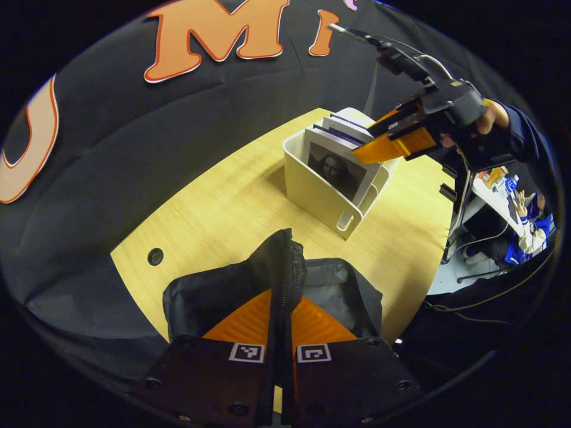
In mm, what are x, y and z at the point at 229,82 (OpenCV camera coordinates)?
(-137, -389, 367)

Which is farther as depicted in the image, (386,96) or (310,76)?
(386,96)

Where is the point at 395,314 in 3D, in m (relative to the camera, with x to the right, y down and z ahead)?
(0.277, 0.275, 0.349)

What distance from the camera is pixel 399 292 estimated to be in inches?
15.00

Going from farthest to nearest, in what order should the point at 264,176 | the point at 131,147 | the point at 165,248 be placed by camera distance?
the point at 264,176, the point at 165,248, the point at 131,147

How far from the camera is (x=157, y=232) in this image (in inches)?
18.30

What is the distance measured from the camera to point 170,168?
44.6 cm

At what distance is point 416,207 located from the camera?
527 millimetres

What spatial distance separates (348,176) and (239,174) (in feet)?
1.182

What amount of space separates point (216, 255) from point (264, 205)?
19.9 cm

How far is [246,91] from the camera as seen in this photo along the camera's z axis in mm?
434

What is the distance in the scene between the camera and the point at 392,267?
16.55 inches

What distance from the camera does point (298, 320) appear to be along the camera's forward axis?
96mm

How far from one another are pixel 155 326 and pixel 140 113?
56.7 centimetres

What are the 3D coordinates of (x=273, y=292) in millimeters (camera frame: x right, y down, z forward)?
(-8, 64, 126)

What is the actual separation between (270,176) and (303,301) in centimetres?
50.5

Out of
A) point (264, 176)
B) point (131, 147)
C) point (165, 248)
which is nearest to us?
point (131, 147)

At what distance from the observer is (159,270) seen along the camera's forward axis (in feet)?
1.317

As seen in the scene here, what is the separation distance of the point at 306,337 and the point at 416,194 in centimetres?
67.5

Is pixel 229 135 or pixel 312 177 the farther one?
pixel 229 135

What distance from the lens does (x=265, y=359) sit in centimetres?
5.5

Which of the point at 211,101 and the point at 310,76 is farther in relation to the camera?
the point at 310,76

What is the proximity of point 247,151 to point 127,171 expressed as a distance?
421 millimetres
